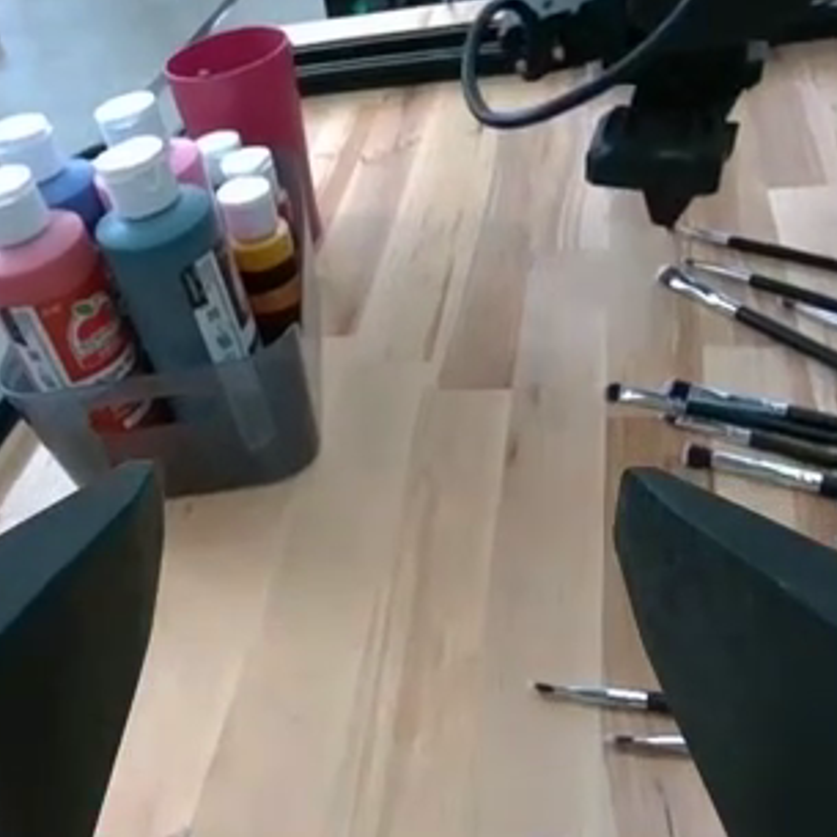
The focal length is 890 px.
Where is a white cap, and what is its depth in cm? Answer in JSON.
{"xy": [133, 168], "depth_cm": 33.8}
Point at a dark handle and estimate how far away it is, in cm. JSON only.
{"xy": [761, 322], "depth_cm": 42.6}
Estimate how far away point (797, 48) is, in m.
0.645
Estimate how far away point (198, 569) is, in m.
0.395
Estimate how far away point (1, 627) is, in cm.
6.6
